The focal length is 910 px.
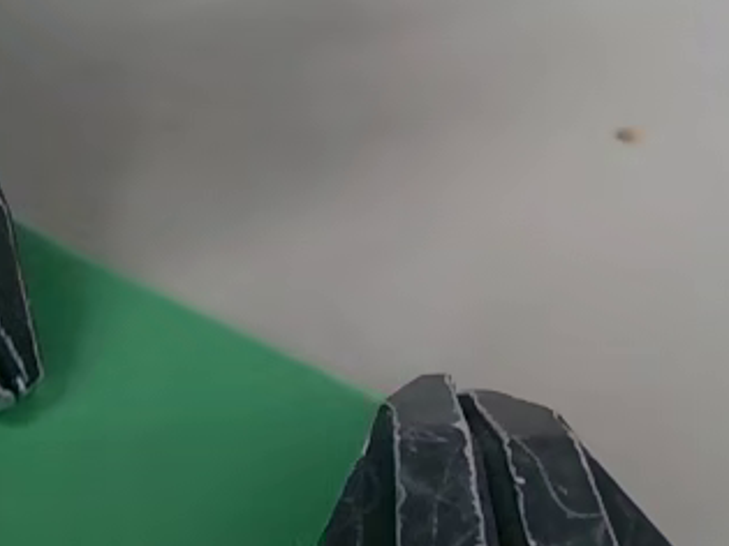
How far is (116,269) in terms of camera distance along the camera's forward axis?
112 millimetres

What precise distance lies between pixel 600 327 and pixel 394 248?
1.13 inches

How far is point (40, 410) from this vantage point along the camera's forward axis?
9.9 centimetres

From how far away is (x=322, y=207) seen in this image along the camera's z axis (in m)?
0.123

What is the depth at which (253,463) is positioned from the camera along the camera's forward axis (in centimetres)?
9.8

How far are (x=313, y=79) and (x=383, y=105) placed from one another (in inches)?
0.45

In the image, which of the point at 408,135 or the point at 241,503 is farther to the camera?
the point at 408,135

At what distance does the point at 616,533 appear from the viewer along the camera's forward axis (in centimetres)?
6.7

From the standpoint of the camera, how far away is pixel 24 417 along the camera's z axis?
0.099 meters

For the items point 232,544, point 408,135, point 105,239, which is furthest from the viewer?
point 408,135

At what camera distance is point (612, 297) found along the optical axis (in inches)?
4.75

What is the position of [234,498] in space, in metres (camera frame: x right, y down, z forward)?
(-0.014, 0.024, 0.096)

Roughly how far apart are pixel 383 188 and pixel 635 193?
39 millimetres

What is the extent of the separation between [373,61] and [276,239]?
0.135 feet

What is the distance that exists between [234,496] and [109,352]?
23 mm

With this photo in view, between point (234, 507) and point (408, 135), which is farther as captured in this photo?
point (408, 135)

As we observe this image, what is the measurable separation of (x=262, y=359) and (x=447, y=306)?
0.025 m

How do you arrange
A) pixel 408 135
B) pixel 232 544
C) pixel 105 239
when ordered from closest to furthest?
1. pixel 232 544
2. pixel 105 239
3. pixel 408 135

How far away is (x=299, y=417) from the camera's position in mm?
102

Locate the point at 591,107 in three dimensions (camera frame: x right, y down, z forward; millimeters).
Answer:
(37, -27, 146)

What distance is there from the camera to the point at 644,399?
0.110 m

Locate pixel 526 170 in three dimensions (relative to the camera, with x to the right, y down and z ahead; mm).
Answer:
(24, -15, 134)

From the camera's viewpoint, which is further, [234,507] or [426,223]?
[426,223]
